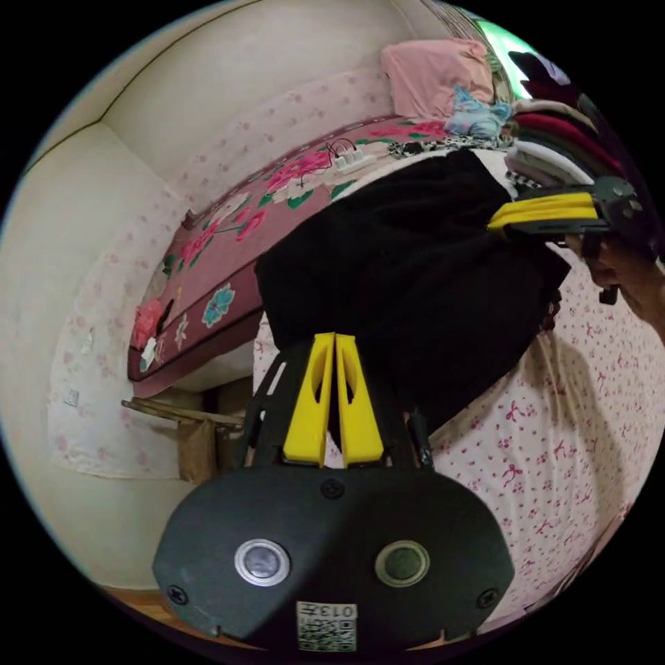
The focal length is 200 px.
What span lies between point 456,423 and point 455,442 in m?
0.03

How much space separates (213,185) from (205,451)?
2399 mm

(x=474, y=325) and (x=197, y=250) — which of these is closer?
(x=474, y=325)

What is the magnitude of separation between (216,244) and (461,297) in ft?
4.46

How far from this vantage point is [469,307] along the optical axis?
21.5cm

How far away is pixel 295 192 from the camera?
0.91 m

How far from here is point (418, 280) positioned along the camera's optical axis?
0.823ft

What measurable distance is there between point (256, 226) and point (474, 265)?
103.3 cm

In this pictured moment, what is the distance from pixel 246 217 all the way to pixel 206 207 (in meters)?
1.30

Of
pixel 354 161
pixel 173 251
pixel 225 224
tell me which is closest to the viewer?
pixel 354 161

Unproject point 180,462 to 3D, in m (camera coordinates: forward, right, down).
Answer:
(0.905, -1.058, 0.848)

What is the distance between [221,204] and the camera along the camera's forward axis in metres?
1.47

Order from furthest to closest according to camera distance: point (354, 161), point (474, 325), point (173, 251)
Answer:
1. point (173, 251)
2. point (354, 161)
3. point (474, 325)

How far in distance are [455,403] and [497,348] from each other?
9.4 centimetres

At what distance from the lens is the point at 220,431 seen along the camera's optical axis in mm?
1346

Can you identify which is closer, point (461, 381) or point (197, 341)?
point (461, 381)

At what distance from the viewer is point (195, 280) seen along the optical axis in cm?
95.7

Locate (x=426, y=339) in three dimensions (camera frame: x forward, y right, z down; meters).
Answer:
(0.225, 0.111, 0.002)

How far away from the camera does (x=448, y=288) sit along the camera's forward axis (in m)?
0.23

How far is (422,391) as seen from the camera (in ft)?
0.73

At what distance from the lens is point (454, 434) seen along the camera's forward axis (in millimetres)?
235

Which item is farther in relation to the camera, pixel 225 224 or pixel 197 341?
pixel 225 224

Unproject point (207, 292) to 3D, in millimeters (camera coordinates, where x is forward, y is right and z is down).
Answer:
(829, -633, -223)
